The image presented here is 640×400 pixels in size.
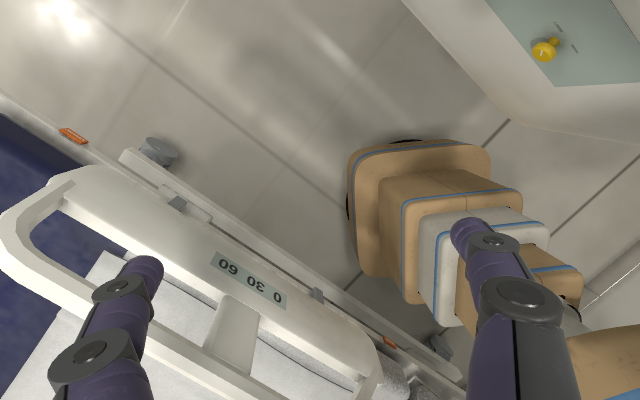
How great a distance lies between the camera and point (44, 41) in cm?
99.5

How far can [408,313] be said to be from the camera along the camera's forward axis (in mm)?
1482

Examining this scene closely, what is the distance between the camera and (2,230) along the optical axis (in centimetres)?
33.8

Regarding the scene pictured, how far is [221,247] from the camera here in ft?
2.005

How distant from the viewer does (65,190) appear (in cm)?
44.7

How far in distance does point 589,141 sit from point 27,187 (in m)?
1.870

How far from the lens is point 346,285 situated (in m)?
1.401

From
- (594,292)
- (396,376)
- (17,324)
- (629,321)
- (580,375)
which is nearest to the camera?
(580,375)

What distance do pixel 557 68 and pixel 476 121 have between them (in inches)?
32.04

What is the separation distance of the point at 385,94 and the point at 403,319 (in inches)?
43.50

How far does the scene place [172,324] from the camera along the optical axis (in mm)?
655

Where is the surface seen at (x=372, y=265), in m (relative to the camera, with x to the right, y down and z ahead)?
(0.207, 0.259, 1.143)

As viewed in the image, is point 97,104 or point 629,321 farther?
point 629,321

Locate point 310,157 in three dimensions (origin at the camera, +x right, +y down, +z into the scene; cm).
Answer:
(-3.9, -17.5, 118.9)

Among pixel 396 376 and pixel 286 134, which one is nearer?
pixel 396 376

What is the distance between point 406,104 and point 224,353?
41.81 inches

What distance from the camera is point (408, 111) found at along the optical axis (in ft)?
3.796

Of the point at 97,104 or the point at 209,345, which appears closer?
the point at 209,345

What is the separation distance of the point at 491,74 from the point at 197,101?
0.961 meters

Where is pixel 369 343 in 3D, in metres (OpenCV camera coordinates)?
(0.123, 0.356, 0.717)

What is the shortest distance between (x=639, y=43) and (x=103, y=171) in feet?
2.637

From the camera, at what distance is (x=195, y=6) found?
993 millimetres

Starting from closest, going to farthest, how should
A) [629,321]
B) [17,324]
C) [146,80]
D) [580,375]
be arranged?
[580,375] < [17,324] < [146,80] < [629,321]
